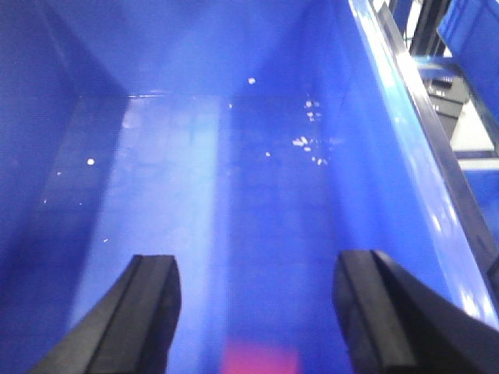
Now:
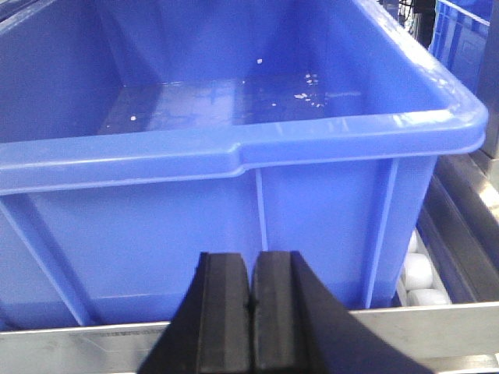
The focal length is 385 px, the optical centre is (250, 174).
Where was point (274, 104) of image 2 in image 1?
[267, 154]
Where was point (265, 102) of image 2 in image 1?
[256, 148]
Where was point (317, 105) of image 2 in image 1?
[319, 161]
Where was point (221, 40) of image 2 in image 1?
[204, 53]
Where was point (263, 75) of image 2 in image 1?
[254, 97]
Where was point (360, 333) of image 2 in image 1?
on the gripper
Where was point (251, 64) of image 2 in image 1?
[241, 82]
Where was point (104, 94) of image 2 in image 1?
[53, 125]
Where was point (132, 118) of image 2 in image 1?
[90, 161]
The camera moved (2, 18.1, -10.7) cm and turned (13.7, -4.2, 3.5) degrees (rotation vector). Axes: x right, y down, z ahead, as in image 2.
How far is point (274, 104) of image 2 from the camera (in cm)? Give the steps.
In image 1: (267, 154)
Lens distortion: small
With the camera's turn undone = (267, 154) rotated by (-13.7, 4.2, -3.5) degrees = (298, 245)
Parallax in y = 245 − 104 = 141 px
Pixels from centre = 245 − 174 = 71 px
Depth = (focal length × move down − pixels from centre × move ahead) / parallax = (385 × 18.1 − 71 × (-10.7)) / 141 = (6968.5 − (-759.7)) / 141 = 7728.2 / 141 = 54.8 cm
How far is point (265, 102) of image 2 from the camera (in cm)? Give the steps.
In image 1: (256, 148)
Lens distortion: small
With the camera's turn undone = (256, 148) rotated by (-13.7, 4.2, -3.5) degrees = (286, 240)
Parallax in y = 240 − 102 = 138 px
Pixels from centre = 240 − 174 = 66 px
Depth = (focal length × move down − pixels from centre × move ahead) / parallax = (385 × 18.1 − 66 × (-10.7)) / 138 = (6968.5 − (-706.2)) / 138 = 7674.7 / 138 = 55.6 cm
